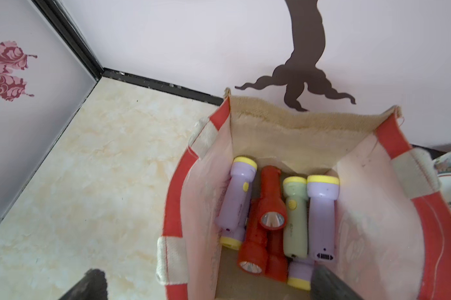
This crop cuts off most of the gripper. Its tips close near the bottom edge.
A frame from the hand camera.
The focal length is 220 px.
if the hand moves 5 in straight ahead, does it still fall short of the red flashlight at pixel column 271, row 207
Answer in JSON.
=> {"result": true}
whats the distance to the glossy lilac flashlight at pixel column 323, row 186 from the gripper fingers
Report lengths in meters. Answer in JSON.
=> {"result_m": 0.306}
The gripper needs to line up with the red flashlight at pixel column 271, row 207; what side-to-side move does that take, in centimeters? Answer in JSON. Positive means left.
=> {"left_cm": -9.7}
